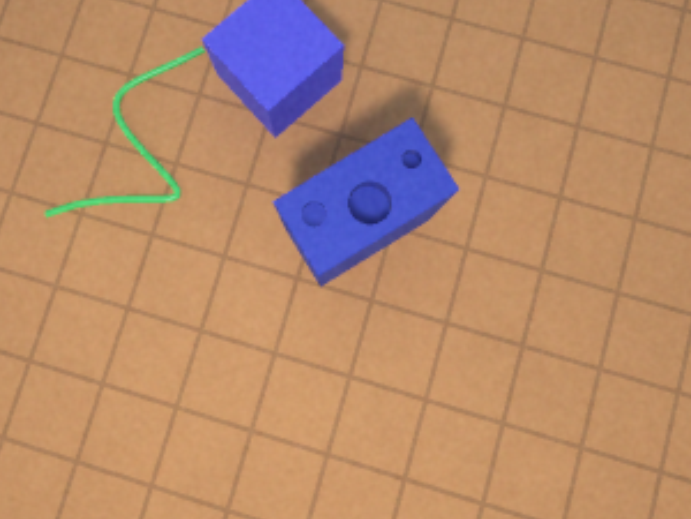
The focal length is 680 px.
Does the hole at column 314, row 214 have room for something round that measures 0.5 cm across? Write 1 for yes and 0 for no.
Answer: 1
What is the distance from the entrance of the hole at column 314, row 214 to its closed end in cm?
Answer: ~0.4 cm.
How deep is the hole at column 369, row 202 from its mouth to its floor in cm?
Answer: ~1.1 cm.
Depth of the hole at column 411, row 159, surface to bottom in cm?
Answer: ~0.7 cm.
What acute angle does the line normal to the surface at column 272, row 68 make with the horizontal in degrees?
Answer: ~90°.
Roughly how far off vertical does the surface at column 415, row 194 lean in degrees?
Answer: ~89°.
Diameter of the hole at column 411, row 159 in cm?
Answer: ~0.7 cm.
